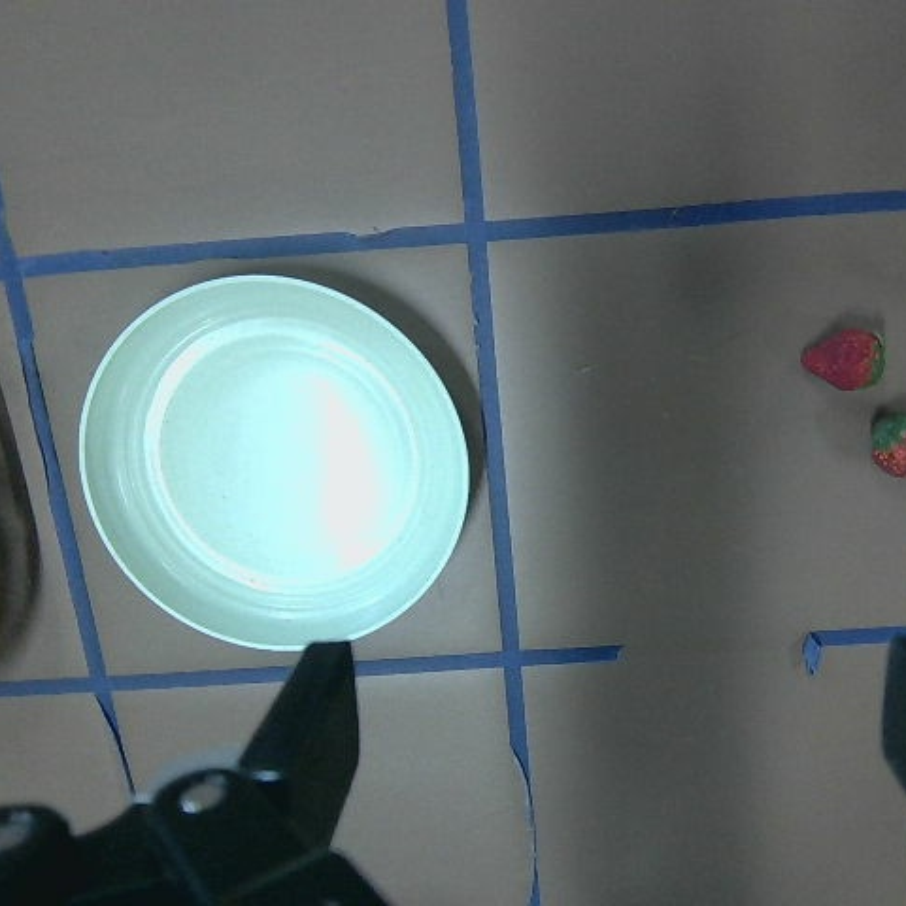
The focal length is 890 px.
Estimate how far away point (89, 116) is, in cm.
42.3
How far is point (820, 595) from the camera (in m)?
0.490
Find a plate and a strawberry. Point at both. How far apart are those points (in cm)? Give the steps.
Plate: pixel (272, 453), depth ≈ 46.3 cm
Strawberry: pixel (848, 359), depth ≈ 42.9 cm
Offset in the image plane ≈ 29.3 cm
Depth offset = 46.3 − 42.9 = 3.4 cm
Straight-line distance = √(offset in the image plane² + depth offset²) = √(29.3² + 3.4²) = 29.5 cm
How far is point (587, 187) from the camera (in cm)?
43.1
